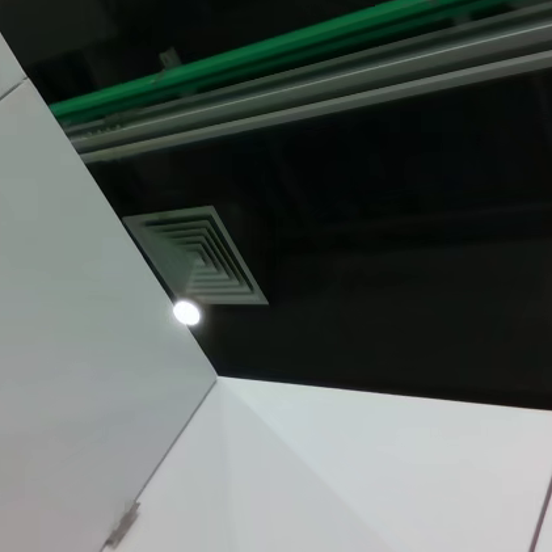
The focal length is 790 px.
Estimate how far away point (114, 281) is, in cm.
84.3
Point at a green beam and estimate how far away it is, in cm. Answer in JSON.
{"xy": [363, 20], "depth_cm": 205.9}
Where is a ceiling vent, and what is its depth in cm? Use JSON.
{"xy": [196, 257], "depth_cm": 334.6}
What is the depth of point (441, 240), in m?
2.718
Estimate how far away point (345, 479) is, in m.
0.752
